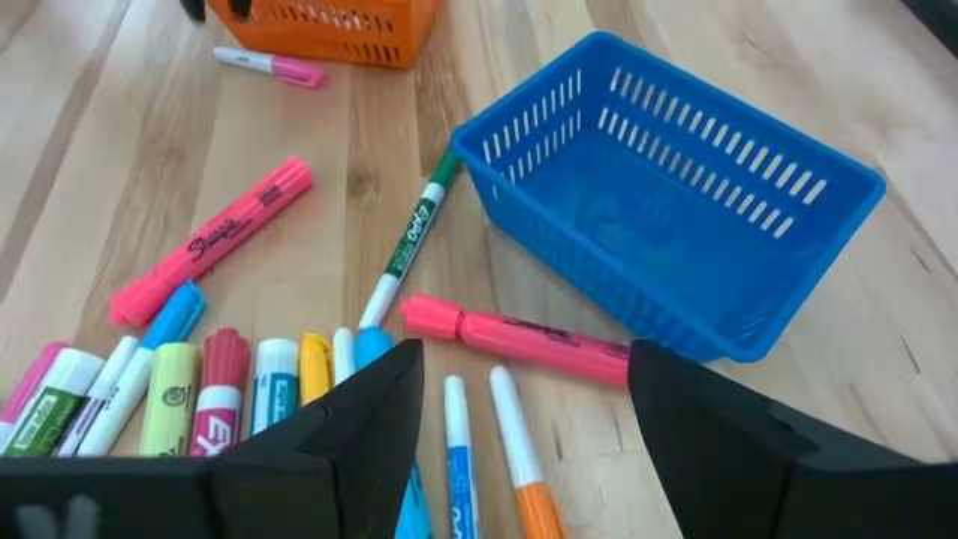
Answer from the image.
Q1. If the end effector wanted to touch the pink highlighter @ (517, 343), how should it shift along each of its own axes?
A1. right by 0.6 cm, down by 5.0 cm, forward by 9.6 cm

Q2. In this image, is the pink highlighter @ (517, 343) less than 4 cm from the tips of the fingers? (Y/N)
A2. N

